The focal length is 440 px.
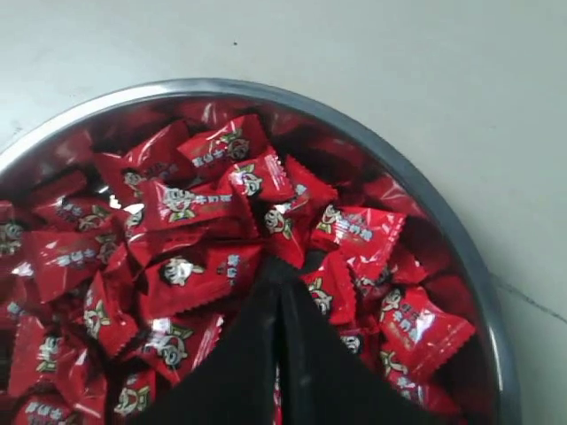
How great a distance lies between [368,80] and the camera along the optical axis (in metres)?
0.22

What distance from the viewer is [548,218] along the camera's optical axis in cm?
19.2

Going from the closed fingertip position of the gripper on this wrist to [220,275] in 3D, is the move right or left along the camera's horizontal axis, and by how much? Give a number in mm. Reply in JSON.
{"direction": "left", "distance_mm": 23}

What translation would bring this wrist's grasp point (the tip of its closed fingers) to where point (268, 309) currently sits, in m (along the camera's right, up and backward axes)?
(-0.002, 0.006, 0.024)

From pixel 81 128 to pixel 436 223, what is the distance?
0.496 ft

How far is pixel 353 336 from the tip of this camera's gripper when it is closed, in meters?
0.06

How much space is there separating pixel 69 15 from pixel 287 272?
0.19 meters

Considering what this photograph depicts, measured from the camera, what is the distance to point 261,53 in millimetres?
229

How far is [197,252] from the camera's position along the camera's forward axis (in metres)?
0.18

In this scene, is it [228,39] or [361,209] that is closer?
[361,209]

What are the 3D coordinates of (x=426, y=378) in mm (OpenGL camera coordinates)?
(53, -67, -160)

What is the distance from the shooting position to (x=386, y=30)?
22.5 centimetres

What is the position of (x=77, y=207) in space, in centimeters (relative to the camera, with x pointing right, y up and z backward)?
(-9.1, -0.6, -19.6)

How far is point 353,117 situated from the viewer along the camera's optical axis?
214 millimetres

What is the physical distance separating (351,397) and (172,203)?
0.410 feet

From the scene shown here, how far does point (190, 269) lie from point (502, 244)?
0.13 meters

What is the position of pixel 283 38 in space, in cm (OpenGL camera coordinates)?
(0.1, 8.2, -23.0)

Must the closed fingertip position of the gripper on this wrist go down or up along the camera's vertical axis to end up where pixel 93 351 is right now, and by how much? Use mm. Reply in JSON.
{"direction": "down", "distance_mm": 26}

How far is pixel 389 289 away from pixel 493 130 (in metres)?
0.09

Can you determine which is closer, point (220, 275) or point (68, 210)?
point (220, 275)

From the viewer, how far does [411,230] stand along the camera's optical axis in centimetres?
17.4

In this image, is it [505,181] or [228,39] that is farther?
[228,39]

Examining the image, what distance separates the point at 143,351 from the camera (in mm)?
159

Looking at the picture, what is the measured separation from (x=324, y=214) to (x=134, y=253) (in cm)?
8.1

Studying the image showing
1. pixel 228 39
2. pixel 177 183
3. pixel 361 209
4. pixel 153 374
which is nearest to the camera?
pixel 153 374

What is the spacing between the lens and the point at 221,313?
168mm

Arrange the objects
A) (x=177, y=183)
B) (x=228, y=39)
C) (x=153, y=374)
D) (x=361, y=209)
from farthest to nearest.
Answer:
(x=228, y=39)
(x=177, y=183)
(x=361, y=209)
(x=153, y=374)
